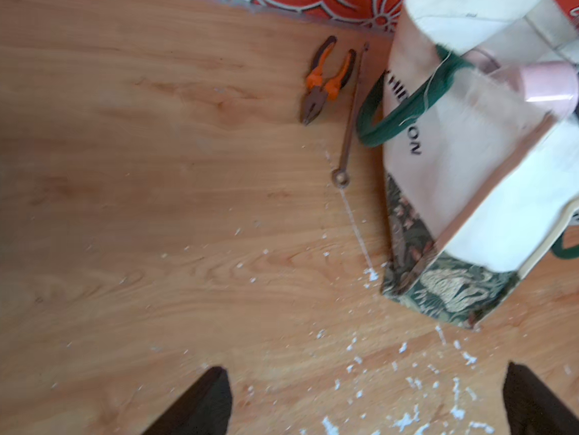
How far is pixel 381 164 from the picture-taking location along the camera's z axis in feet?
1.402

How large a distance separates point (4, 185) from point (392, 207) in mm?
328

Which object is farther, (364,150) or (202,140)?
(364,150)

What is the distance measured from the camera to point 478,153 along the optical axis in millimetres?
246

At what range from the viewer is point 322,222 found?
376mm

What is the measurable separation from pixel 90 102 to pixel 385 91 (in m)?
0.279

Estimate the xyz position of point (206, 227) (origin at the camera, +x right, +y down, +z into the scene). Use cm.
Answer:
(-7.3, 0.7, 34.6)

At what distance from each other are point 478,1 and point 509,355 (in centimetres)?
37.2

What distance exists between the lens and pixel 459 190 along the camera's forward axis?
0.268 meters

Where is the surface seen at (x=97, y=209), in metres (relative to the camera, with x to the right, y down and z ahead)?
(-0.156, -0.008, 0.329)

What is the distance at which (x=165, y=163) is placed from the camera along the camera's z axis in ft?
1.175

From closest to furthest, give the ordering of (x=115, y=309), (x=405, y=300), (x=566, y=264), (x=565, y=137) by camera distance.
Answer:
(x=565, y=137)
(x=115, y=309)
(x=405, y=300)
(x=566, y=264)

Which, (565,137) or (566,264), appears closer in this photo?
(565,137)

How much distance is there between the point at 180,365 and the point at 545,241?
33.0 cm

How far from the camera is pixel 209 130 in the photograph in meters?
0.383

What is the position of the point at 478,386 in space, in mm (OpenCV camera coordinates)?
(207, 174, 351)

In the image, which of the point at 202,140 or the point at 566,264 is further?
the point at 566,264

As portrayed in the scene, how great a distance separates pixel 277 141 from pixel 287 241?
0.113 meters

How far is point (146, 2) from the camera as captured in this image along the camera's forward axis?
419 millimetres

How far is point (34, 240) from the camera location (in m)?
0.311

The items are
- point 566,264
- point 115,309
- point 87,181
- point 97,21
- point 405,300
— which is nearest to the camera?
point 115,309

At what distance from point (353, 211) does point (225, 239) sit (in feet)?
0.468

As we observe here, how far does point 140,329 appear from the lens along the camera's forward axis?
306 mm
